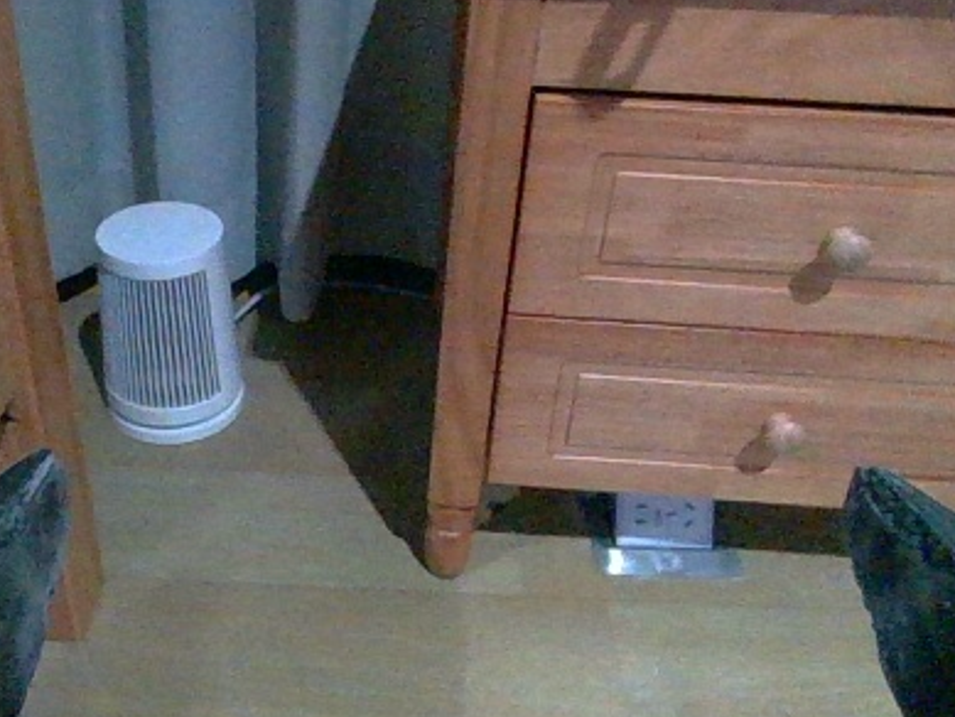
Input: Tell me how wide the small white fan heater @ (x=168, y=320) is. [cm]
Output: 12.7 cm.
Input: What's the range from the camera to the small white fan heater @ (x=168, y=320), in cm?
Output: 86.5 cm.
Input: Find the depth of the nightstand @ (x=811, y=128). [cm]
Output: 55.1 cm.
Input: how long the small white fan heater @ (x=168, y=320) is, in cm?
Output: 22.4 cm.
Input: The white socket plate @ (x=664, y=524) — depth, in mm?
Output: 831 mm.
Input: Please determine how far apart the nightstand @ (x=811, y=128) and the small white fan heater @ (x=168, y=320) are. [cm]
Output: 54.3 cm.
